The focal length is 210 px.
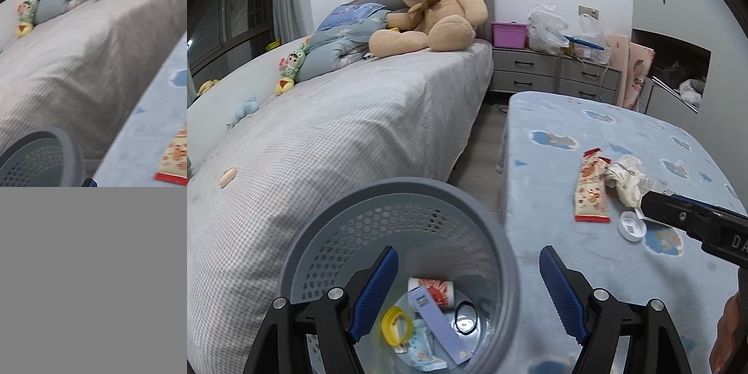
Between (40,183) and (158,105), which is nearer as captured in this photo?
(158,105)

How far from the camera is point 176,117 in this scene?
0.833ft

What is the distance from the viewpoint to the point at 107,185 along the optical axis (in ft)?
0.742

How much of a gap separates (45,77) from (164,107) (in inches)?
11.78

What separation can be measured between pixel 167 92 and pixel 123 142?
10.6 cm

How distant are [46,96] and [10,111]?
0.294ft

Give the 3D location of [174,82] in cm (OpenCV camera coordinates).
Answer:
(12.6, -1.9, 31.4)

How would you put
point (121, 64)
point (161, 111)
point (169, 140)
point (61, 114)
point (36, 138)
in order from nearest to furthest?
point (169, 140)
point (161, 111)
point (36, 138)
point (61, 114)
point (121, 64)

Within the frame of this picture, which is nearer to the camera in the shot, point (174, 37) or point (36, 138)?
point (36, 138)

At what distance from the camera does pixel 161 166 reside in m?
0.203

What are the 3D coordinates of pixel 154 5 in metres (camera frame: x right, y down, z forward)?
(0.202, -0.332, 0.710)

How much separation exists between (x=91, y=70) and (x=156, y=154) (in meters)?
0.355

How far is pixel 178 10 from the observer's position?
2.655 feet

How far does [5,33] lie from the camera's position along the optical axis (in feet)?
5.783

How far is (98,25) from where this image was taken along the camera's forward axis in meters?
0.599

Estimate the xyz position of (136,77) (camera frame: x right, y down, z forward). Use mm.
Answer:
(134, -50, 659)

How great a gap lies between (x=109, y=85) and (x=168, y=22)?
15.78 inches

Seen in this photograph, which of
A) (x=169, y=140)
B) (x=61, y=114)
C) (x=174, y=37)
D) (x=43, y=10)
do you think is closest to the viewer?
(x=169, y=140)

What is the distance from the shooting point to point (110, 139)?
597mm

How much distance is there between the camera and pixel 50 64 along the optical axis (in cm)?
51.5

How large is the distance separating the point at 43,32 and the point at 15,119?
28.90 inches

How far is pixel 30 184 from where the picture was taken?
41.9 cm
